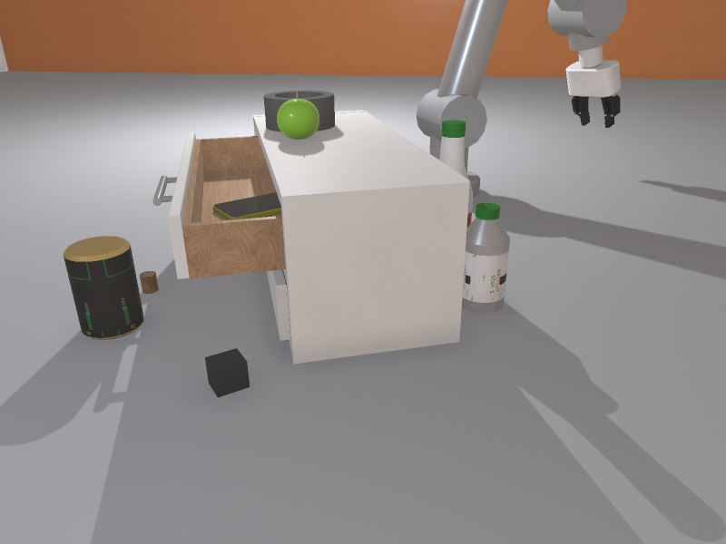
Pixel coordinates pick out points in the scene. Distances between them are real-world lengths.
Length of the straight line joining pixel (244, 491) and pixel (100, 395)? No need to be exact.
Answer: Estimated: 22 centimeters.
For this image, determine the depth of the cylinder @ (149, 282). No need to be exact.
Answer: Its depth is about 82 centimeters.
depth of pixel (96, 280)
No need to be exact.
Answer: 67 centimeters from the camera.
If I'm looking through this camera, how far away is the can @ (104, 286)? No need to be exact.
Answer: 68 centimeters or so.
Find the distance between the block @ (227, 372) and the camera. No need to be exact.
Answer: It's 60 centimeters away.
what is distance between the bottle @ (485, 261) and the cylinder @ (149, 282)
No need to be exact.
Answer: I get 46 centimeters.
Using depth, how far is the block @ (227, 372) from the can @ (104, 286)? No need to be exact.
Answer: Roughly 20 centimeters in a straight line.
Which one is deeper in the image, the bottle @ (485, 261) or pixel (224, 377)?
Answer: It's the bottle @ (485, 261).
